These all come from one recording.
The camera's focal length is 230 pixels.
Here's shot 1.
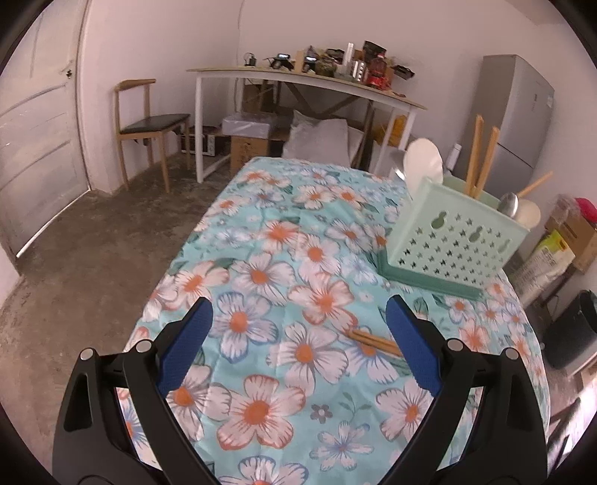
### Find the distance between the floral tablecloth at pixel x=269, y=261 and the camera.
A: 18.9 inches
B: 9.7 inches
B

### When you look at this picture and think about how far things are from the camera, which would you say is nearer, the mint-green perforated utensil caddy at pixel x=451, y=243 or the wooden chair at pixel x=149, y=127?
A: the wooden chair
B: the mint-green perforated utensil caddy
B

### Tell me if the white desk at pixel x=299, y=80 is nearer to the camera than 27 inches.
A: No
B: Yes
A

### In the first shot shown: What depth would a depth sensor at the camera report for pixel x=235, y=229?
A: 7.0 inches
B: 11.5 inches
B

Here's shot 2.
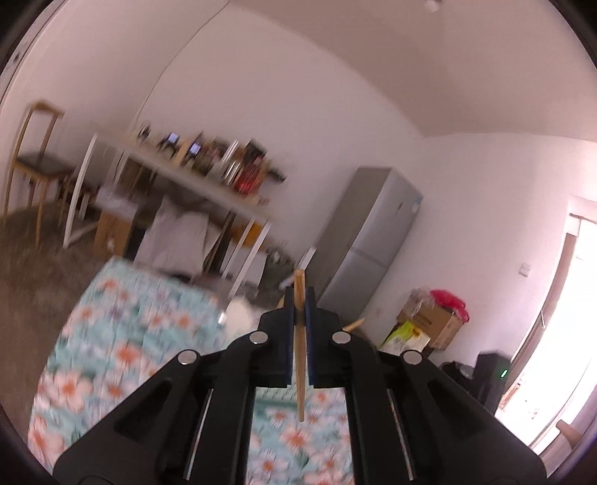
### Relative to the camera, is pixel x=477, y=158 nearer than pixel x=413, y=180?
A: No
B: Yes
B

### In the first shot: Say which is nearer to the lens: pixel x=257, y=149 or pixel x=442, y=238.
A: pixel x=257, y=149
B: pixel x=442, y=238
B

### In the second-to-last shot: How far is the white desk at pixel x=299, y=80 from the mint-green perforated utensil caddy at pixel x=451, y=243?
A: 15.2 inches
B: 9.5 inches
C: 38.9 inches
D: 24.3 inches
C

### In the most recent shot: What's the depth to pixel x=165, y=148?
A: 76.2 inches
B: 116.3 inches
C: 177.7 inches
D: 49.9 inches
D

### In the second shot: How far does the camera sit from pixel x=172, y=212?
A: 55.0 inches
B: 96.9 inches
A

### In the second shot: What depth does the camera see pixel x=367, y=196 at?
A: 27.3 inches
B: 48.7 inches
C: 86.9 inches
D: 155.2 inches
C

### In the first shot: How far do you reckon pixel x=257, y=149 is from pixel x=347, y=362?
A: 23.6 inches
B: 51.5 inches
B

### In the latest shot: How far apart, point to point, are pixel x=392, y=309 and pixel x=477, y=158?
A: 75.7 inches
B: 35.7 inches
A

